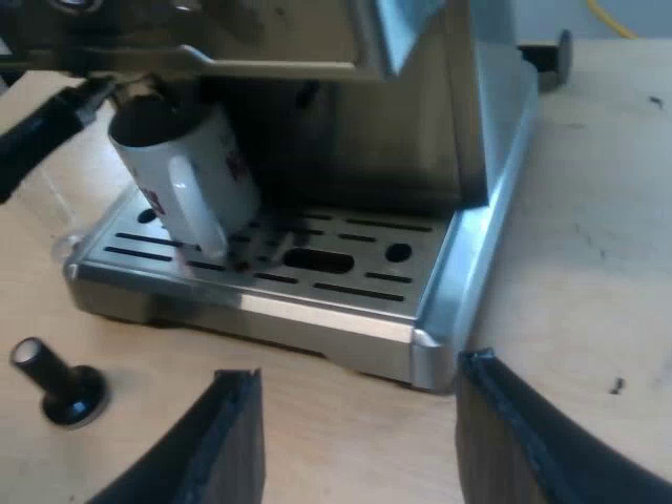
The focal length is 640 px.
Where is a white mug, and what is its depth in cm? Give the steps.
Pixel: (185, 163)
Opposite edges: (148, 97), (233, 233)
Size in pixels = √((233 − 148)² + (233 − 97)²) = 160 px
Actual size ≈ 11.5 cm
Distance = focal length × actual size ÷ size in pixels = 640 × 11.5 ÷ 160 = 46.0 cm
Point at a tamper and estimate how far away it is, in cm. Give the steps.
Pixel: (76, 398)
Opposite edges: (11, 362), (101, 410)
Size in pixels = √((101 − 11)² + (410 − 362)²) = 102 px
Actual size ≈ 7.3 cm
Distance = focal length × actual size ÷ size in pixels = 640 × 7.3 ÷ 102 = 45.8 cm
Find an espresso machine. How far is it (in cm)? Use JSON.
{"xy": [381, 114], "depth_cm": 43.3}
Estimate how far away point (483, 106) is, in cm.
41.6
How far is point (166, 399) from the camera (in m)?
0.47
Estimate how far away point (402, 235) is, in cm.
45.7
